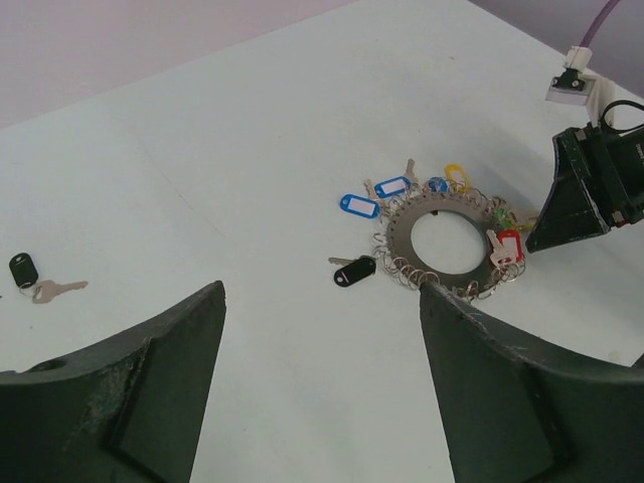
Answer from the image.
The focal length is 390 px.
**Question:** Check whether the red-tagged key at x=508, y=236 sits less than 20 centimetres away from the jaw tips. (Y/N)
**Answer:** N

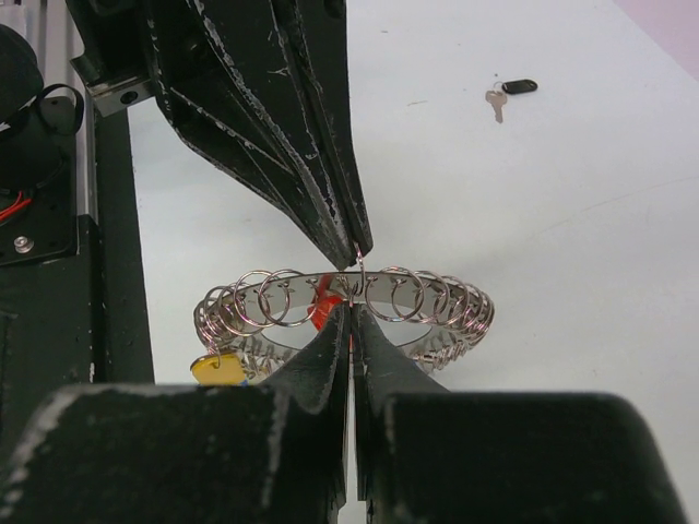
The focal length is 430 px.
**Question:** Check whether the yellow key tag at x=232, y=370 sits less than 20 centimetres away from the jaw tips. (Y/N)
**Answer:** Y

